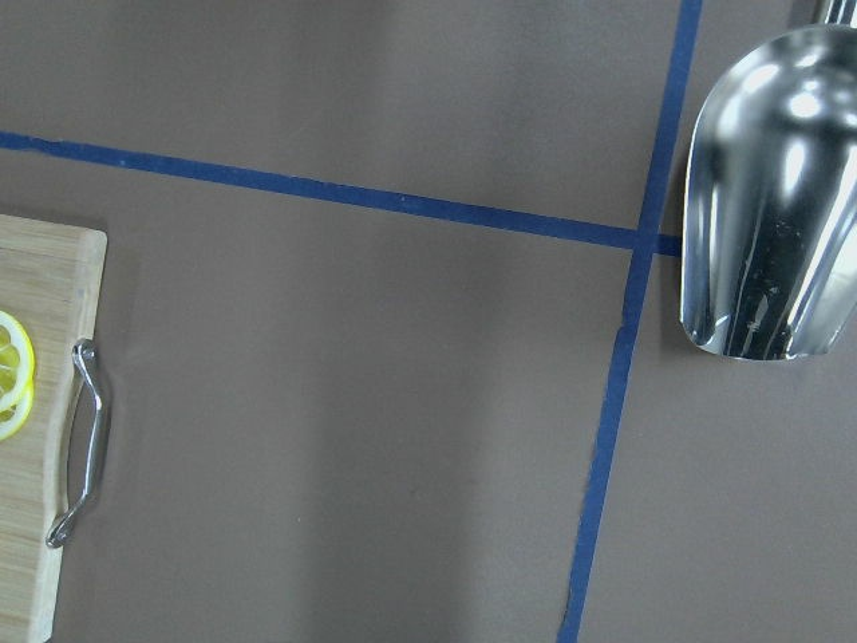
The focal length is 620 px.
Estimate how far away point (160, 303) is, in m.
0.347
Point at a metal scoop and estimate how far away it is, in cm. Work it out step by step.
Location: (769, 260)
Edges: (768, 42), (768, 359)
Size in pixels = 359 - 42 = 317 px
Physical size: about 14.2 cm
Depth = focal length * physical size / size in pixels = 620 * 14.2 / 317 = 27.8 cm
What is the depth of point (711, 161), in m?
0.285
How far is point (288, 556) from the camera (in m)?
0.342
